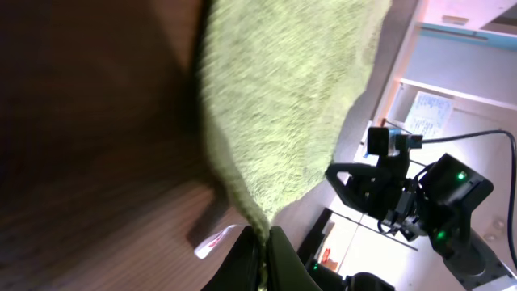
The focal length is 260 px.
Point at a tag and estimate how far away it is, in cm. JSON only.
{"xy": [212, 241], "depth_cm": 13.7}
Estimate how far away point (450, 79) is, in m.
2.795
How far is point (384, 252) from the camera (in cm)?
286.6
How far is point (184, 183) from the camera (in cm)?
9.6
